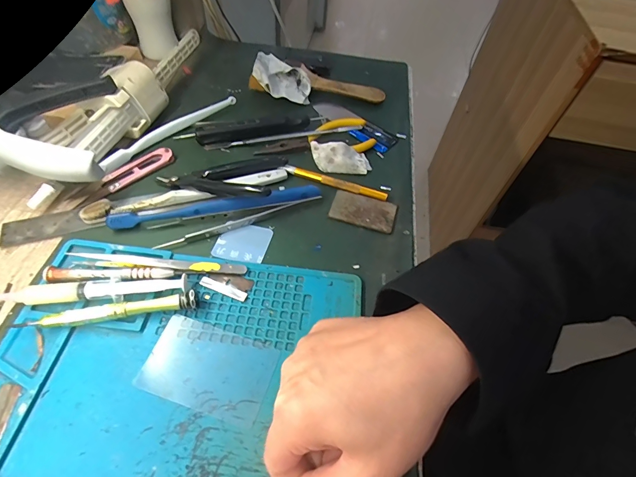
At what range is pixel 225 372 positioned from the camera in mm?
245

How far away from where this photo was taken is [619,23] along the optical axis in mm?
581

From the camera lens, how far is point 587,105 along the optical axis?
23.26 inches

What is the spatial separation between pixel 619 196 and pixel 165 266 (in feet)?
1.13

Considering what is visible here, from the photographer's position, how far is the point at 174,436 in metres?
0.22

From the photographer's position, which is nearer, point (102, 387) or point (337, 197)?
point (102, 387)

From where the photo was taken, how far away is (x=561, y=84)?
1.934 ft

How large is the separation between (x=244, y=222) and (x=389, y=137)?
201 mm

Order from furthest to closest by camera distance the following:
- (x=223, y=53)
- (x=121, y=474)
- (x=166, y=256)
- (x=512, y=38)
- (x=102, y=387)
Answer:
(x=512, y=38), (x=223, y=53), (x=166, y=256), (x=102, y=387), (x=121, y=474)

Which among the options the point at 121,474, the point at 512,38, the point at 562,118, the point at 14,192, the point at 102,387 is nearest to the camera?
the point at 121,474

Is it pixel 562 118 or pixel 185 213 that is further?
pixel 562 118

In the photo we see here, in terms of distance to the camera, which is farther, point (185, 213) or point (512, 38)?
point (512, 38)

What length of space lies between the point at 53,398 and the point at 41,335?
0.150ft

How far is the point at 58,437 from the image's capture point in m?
0.22

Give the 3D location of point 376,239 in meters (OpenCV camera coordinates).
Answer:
(0.053, 0.001, 0.322)

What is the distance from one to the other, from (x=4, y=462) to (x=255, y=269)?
7.46 inches

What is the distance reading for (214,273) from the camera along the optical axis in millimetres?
285

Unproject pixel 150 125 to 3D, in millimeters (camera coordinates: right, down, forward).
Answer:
(-179, -120, 376)

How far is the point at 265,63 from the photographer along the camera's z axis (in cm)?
43.8

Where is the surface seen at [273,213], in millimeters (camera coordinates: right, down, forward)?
(-42, -24, 331)

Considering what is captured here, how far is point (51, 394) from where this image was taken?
0.23 meters

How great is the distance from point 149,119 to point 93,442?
0.30m

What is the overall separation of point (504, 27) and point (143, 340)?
41.05 inches
